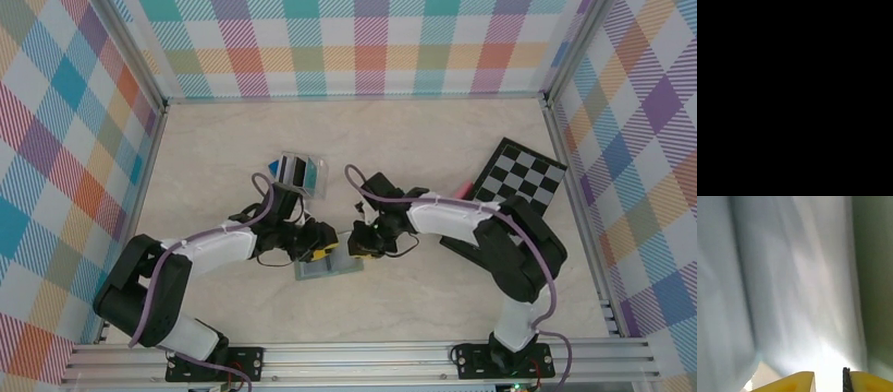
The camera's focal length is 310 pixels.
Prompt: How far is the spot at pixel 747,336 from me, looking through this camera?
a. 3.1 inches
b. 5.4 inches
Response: b. 5.4 inches

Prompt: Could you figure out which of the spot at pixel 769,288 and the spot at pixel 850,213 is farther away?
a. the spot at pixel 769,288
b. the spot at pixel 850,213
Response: a. the spot at pixel 769,288

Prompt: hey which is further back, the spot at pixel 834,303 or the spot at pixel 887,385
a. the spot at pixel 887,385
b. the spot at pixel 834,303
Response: b. the spot at pixel 834,303

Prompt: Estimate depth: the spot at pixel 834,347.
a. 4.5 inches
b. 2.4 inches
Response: a. 4.5 inches

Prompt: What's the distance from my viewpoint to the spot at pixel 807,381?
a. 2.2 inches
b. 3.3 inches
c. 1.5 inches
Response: b. 3.3 inches

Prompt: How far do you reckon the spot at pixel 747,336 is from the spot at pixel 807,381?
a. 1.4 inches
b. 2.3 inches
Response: b. 2.3 inches

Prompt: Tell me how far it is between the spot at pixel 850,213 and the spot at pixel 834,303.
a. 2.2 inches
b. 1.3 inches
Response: b. 1.3 inches

